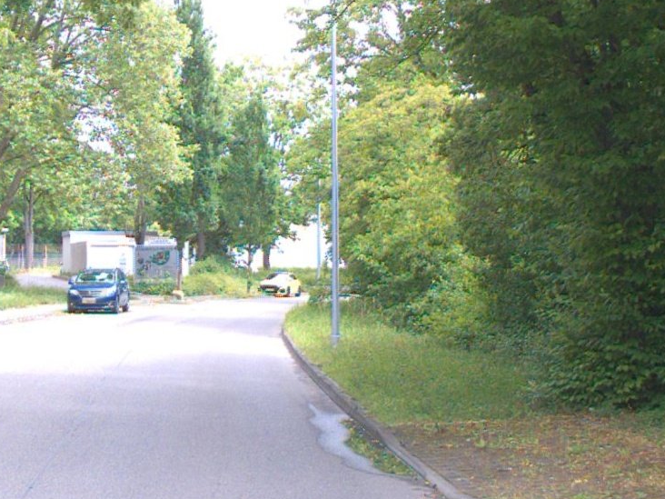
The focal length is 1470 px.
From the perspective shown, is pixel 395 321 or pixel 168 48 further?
pixel 168 48

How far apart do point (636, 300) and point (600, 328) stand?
925mm

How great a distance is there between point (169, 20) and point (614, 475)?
5005 cm

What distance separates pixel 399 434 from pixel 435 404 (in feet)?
4.95

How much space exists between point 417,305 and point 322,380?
10284 mm

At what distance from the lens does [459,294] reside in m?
28.9

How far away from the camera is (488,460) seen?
12015 mm

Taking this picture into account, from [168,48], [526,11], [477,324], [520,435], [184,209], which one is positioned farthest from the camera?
[184,209]

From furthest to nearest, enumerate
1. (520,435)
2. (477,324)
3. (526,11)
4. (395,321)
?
1. (395,321)
2. (477,324)
3. (526,11)
4. (520,435)

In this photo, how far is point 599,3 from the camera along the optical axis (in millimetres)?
14068

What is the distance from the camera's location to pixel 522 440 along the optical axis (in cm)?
1290

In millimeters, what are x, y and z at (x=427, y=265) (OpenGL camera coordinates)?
(2002, -338, -31344)

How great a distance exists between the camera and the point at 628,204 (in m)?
14.0

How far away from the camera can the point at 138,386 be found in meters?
19.7

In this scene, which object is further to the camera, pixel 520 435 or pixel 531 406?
pixel 531 406

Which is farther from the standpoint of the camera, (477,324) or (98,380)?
(477,324)

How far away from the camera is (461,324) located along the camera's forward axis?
1097 inches

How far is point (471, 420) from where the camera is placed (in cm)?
1448

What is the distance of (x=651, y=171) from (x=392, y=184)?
23363 millimetres

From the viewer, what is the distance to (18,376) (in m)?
20.8

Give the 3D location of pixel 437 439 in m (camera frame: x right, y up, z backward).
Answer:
(0.96, -1.66, -13.53)

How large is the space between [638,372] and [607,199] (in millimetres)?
1724

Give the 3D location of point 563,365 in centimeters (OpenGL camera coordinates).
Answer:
(237, -114, -1530)
